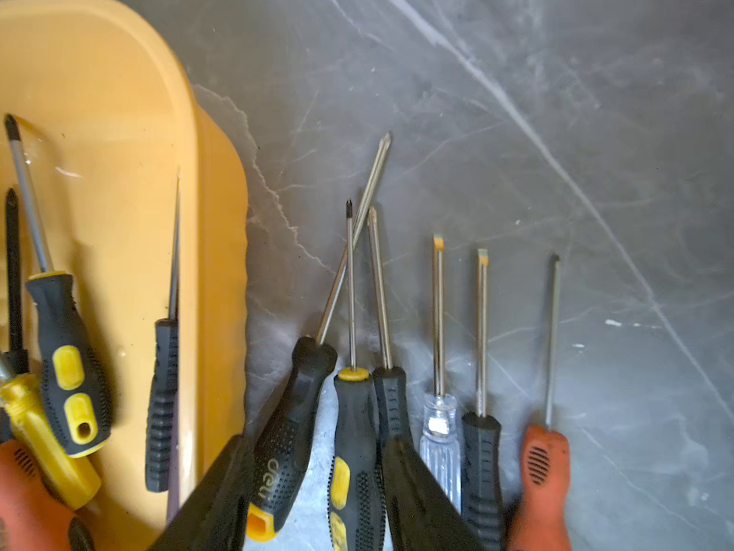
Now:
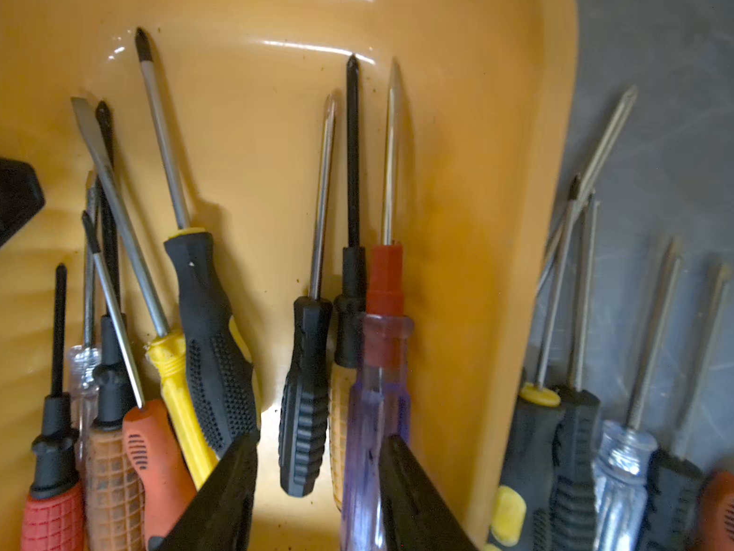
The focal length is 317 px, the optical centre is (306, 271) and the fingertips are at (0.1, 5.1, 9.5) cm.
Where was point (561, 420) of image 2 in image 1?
[372, 392]
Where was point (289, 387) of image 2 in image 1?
[151, 395]
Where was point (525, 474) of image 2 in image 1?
[346, 443]
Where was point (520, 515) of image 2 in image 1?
[347, 479]
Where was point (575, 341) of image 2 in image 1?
[381, 328]
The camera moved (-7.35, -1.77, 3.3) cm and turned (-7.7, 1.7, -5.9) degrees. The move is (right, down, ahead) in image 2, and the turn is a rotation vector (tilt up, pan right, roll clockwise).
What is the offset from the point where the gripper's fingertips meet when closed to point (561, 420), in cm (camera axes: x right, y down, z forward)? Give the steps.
Same point in image 1: (372, 392)
Lens distortion: small
Corrected for the turn = (372, 392) rotated by (7.7, -1.7, 5.9) degrees = (350, 350)
Parallax in x = 350 - 561 = -211 px
Pixels from centre = 350 - 306 = 44 px
Depth = (focal length * move right - pixels from centre * move ahead) / parallax = (317 * (-7.35) - 44 * 3.3) / (-211) = (-2329.95 - 145.2) / (-211) = -2475.15 / (-211) = 11.7 cm
Right of the camera ≈ 9.4 cm
Down from the camera ≈ 5.2 cm
From the fingertips = (right, down, depth) - fingertips = (9.4, 5.2, 11.7) - (0.1, 5.1, 9.5) = (9.3, 0.1, 2.2) cm
Between the fingers? no
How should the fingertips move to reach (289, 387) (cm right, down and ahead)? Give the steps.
Same point in image 1: (151, 395)
Lens distortion: small
Corrected for the turn = (151, 395) rotated by (7.7, -1.7, 5.9) degrees = (136, 333)
Parallax in x = 136 - 289 = -153 px
Pixels from centre = 136 - 306 = -170 px
Depth = (focal length * move right - pixels from centre * move ahead) / parallax = (317 * (-7.35) - (-170) * 3.3) / (-153) = (-2329.95 - (-561)) / (-153) = -1768.95 / (-153) = 11.6 cm
Right of the camera ≈ -0.6 cm
Down from the camera ≈ 3.9 cm
From the fingertips = (right, down, depth) - fingertips = (-0.6, 3.9, 11.6) - (0.1, 5.1, 9.5) = (-0.7, -1.2, 2.1) cm
Between the fingers? no
